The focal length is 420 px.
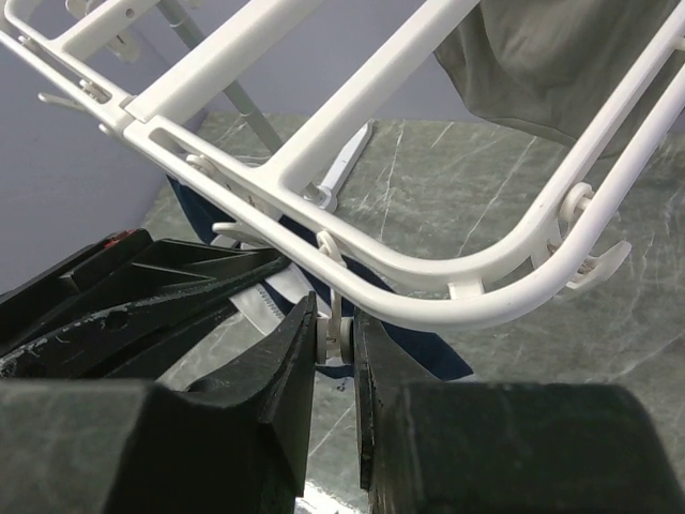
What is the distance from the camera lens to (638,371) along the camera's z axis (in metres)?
0.473

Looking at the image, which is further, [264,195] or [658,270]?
[658,270]

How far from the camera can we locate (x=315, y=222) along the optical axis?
0.134 m

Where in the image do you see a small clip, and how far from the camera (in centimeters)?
(334, 341), 13.4 centimeters

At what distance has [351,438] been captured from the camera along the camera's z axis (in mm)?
560

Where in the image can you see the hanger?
(369, 96)

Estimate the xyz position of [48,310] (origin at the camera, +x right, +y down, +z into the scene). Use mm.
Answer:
(-130, 24, 180)

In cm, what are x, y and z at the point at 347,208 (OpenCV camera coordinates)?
(-0.6, -8.2, 73.9)

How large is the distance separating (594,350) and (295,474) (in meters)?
0.515

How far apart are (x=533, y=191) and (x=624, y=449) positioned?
650mm

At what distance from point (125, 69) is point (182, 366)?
0.634 meters

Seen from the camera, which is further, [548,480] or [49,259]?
[49,259]

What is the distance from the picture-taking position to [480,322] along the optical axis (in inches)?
4.19

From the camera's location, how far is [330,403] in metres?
0.593

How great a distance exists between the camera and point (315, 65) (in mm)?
764

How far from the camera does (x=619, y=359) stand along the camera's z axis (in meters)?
0.485

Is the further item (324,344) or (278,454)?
(324,344)

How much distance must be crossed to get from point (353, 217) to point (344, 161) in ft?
0.380

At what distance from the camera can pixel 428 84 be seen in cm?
69.0
